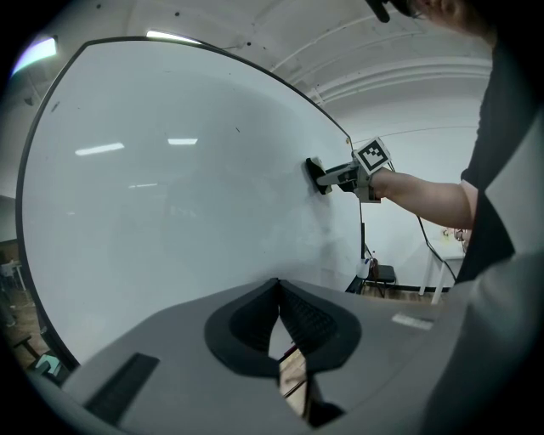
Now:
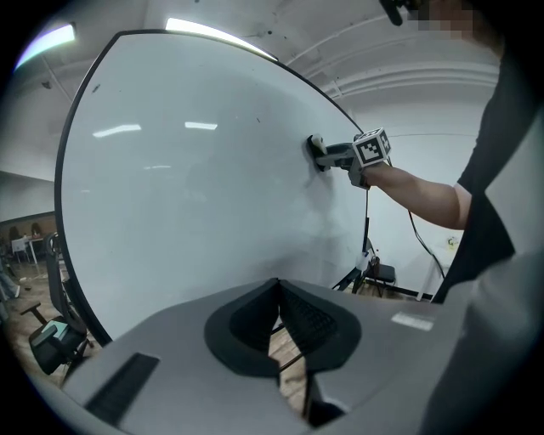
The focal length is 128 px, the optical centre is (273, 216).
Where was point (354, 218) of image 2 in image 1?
[350, 226]
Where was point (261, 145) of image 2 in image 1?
[252, 160]
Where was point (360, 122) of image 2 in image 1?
[346, 127]
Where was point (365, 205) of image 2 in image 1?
[359, 211]
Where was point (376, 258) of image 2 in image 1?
[374, 260]
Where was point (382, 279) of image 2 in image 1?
[383, 280]
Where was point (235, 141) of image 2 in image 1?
[223, 157]
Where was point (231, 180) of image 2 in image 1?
[220, 204]
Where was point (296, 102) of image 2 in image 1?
[286, 111]
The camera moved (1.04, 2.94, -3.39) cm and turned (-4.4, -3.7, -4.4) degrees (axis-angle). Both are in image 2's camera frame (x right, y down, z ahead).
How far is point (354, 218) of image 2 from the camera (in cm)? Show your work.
Match in image 1: (350, 226)
Lens distortion: too large to triangulate
Depth ~ 62.6 cm
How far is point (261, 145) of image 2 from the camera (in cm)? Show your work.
Match in image 1: (252, 160)
Lens distortion: too large to triangulate
Depth ~ 27.7 cm
